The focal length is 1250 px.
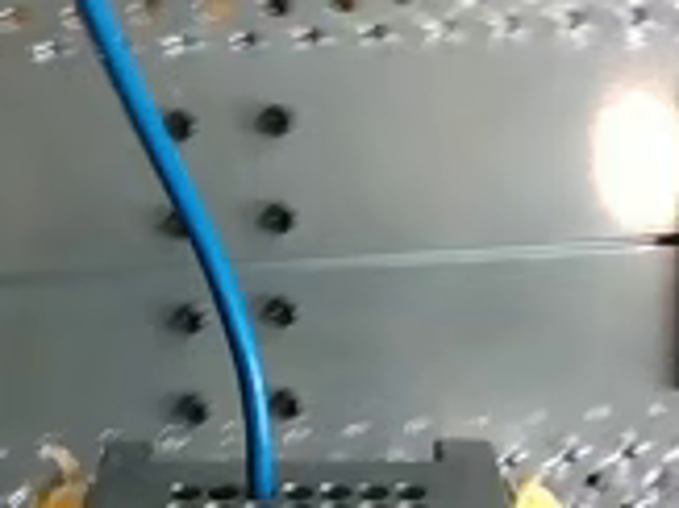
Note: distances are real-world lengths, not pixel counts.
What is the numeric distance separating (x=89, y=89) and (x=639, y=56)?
0.17 metres

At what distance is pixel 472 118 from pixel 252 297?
0.09m

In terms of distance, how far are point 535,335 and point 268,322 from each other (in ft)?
0.28

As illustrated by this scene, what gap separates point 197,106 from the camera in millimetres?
392

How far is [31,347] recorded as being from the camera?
395mm

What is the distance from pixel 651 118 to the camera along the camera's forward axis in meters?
0.41

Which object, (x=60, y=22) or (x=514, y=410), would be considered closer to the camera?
(x=60, y=22)

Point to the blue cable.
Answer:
[193,201]

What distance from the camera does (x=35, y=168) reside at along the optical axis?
38.9cm

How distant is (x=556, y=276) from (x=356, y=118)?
3.24 inches

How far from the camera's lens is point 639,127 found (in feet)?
1.33

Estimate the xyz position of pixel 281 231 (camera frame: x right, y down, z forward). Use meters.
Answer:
(-0.018, -0.007, 0.395)

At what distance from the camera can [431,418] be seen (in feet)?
1.34

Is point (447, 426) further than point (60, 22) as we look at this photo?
Yes

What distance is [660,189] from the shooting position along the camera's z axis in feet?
1.34

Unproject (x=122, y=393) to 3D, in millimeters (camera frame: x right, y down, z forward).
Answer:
(-70, 45, 399)

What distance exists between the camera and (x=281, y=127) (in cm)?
39.3
